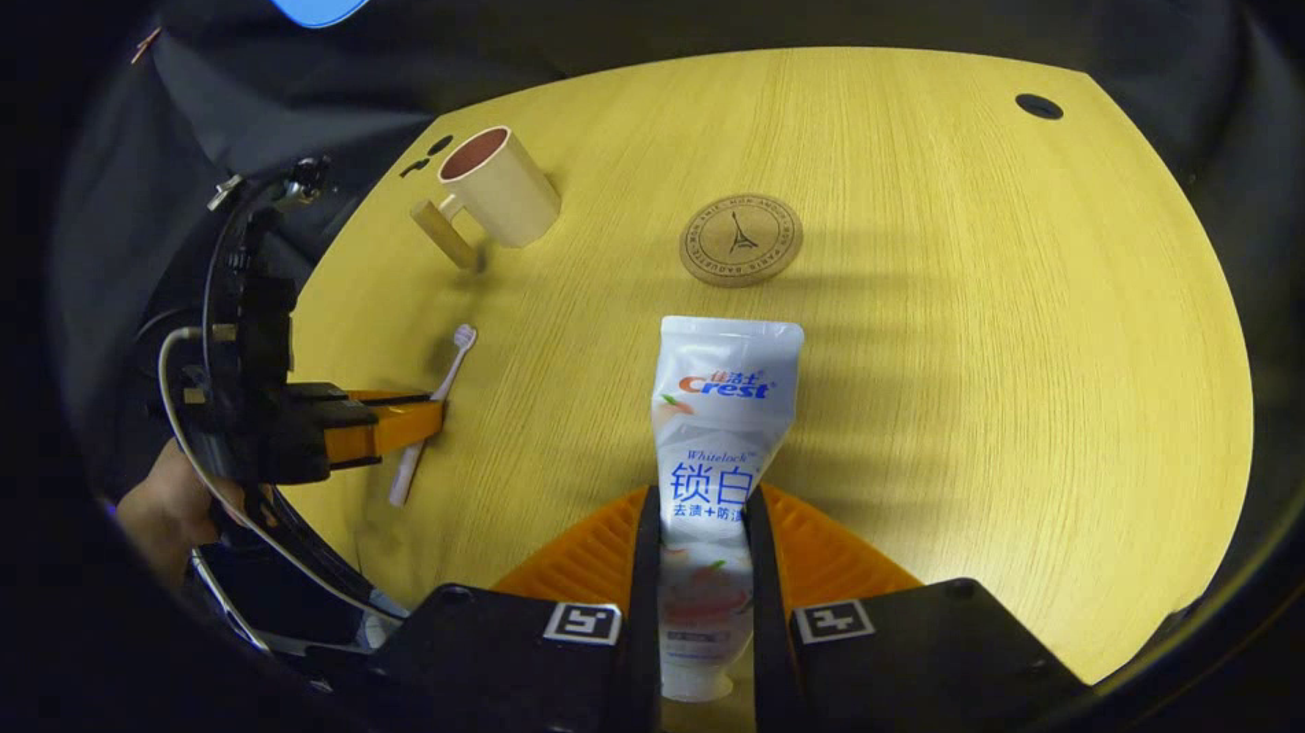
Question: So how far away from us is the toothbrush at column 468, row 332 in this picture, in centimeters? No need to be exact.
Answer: That's 33 centimeters.

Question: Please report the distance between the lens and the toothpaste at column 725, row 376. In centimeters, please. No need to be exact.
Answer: The toothpaste at column 725, row 376 sits about 14 centimeters away.

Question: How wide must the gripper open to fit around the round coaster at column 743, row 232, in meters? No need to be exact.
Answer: Close to 0.09 meters.

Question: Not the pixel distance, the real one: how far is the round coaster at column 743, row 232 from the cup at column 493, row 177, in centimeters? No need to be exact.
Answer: Roughly 21 centimeters in a straight line.

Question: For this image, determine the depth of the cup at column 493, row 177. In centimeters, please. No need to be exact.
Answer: Depth: 33 centimeters.

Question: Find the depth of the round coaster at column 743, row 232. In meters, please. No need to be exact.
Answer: The camera is 0.33 meters from the round coaster at column 743, row 232.

